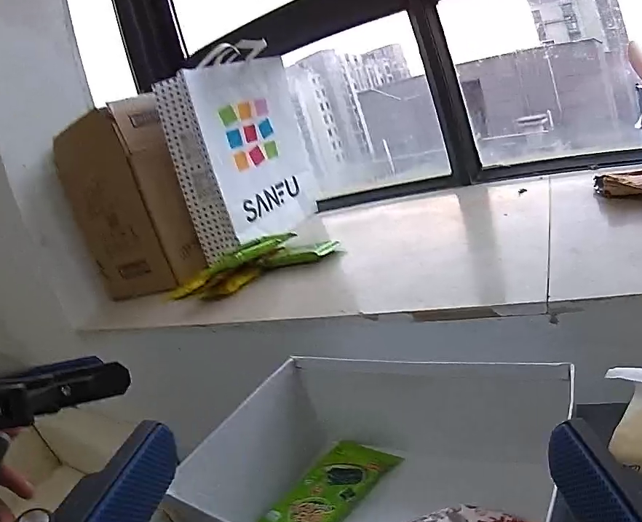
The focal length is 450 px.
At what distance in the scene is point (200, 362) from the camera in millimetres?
664

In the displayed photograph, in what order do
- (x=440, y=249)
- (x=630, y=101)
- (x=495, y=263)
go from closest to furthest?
(x=495, y=263) → (x=440, y=249) → (x=630, y=101)

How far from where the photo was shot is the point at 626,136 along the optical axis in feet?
2.407

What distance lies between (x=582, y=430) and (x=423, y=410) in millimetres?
321

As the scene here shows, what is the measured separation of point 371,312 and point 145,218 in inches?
20.92

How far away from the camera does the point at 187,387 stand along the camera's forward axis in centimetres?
71.6

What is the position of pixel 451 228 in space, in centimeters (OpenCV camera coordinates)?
(20.1, -5.2, 67.3)

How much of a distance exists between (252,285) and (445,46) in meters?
0.619

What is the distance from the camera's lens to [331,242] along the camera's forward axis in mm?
745

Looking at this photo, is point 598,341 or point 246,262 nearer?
point 598,341

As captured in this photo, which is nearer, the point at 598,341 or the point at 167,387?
the point at 598,341

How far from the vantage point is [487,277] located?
47.5 cm

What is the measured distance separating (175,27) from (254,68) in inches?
16.40

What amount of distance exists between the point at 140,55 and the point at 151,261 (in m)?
0.664

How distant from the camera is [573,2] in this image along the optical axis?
0.678 meters

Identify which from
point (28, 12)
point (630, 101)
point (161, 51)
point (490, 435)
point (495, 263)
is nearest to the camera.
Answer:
point (490, 435)

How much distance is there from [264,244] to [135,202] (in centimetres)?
28.0

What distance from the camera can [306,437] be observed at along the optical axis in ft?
1.546

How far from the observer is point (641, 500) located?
2.51 inches

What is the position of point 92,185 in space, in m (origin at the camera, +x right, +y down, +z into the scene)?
(-0.470, -0.161, 0.829)

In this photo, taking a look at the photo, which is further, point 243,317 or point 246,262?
point 246,262

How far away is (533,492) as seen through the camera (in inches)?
12.67

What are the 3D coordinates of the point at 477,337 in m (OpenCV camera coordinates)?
(0.158, 0.076, 0.428)
